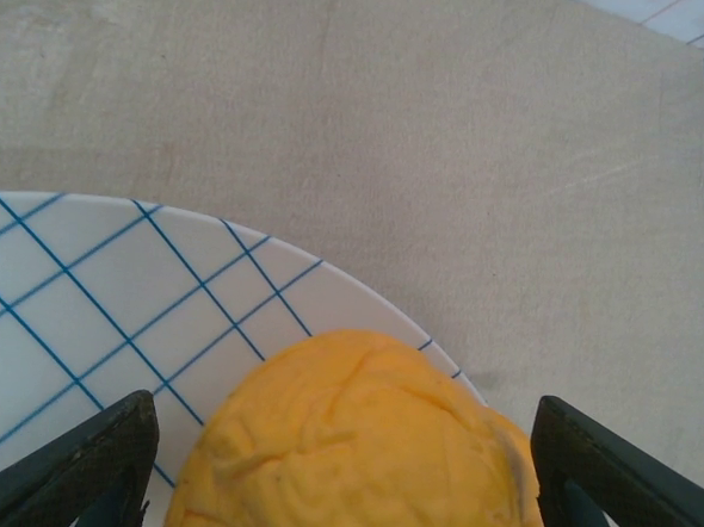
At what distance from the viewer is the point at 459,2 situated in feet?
0.555

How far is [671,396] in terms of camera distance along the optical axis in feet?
0.630

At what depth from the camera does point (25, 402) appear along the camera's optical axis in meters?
0.090

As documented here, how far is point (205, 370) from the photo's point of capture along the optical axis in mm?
106

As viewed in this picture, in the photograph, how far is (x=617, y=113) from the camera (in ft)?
0.668

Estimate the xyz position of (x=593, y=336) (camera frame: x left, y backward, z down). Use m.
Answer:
(-0.090, -0.176, 0.027)

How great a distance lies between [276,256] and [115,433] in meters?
0.052

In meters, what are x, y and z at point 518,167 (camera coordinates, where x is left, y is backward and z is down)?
(-0.060, -0.170, -0.035)

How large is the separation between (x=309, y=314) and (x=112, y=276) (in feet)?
0.150

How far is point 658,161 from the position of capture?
213 mm

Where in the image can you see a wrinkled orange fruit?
(357,441)

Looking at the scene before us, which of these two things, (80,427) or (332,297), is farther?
(332,297)

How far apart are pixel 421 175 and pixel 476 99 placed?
40 mm

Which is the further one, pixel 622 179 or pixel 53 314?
pixel 622 179

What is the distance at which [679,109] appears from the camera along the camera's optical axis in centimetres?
22.8

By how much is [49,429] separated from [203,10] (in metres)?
0.108

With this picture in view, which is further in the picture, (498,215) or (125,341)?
(498,215)

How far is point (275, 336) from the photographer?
0.372 feet
